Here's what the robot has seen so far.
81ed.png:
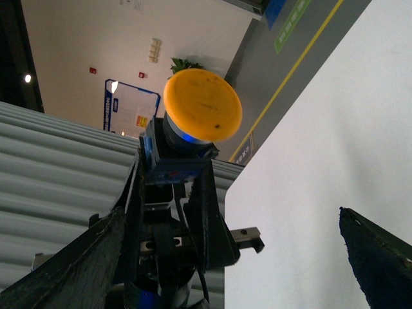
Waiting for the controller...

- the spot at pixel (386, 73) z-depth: 34.5cm
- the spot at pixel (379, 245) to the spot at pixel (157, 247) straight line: 13.5cm
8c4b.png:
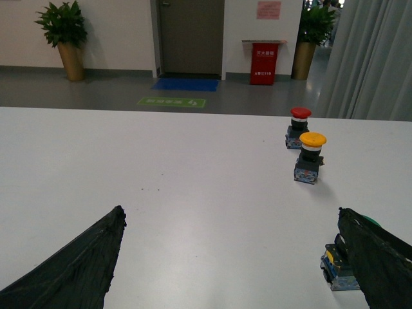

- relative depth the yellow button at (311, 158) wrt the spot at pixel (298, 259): 9.4cm
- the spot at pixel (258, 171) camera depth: 43.2cm
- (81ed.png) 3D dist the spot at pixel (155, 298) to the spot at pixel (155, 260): 2.6cm
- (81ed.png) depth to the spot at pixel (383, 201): 30.2cm
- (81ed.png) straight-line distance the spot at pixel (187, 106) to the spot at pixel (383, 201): 30.2cm
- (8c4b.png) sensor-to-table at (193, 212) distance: 34.6cm
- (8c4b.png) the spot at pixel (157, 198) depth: 37.0cm
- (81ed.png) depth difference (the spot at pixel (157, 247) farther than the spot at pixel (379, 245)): 9.9cm
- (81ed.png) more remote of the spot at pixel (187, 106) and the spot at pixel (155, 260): the spot at pixel (155, 260)
